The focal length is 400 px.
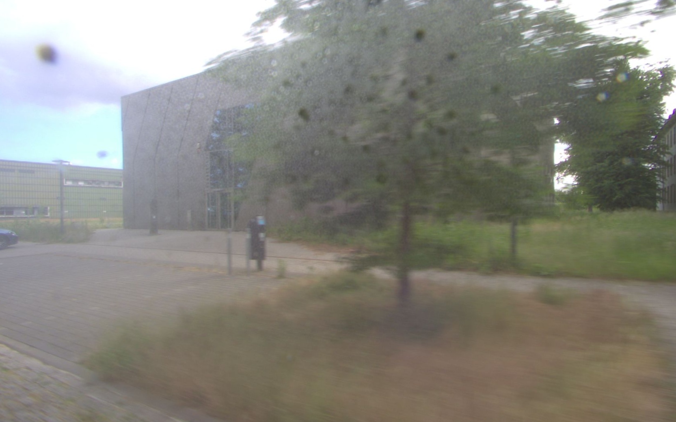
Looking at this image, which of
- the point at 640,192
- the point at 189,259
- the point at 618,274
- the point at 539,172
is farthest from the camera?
the point at 640,192

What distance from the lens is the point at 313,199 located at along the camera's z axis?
4.90 metres

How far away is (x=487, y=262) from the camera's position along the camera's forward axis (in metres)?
9.21

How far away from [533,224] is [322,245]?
10935mm

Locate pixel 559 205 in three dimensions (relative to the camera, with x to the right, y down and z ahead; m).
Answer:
(2.60, -0.06, 4.62)

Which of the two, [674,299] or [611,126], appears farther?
[674,299]

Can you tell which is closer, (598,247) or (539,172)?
(539,172)

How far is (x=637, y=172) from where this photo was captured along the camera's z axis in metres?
39.3

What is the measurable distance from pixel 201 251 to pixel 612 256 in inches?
490

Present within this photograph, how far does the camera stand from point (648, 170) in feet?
132

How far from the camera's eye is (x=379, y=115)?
5.56m

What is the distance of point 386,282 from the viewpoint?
7.44 metres

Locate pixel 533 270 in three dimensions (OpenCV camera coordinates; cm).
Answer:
(426, 125, 858)

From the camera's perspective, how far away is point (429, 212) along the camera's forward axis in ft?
14.2

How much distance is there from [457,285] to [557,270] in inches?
113

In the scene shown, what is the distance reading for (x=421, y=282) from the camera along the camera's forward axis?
290 inches

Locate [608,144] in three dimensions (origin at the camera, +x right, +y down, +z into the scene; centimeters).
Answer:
(287, -68, 415)

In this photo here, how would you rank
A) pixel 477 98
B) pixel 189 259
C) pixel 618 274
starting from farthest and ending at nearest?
pixel 189 259
pixel 618 274
pixel 477 98

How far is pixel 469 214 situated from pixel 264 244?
539cm

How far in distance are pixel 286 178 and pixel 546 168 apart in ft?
11.8

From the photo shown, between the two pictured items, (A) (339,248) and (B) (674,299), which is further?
(A) (339,248)

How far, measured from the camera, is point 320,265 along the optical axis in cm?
1053

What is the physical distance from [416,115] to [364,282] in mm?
3519
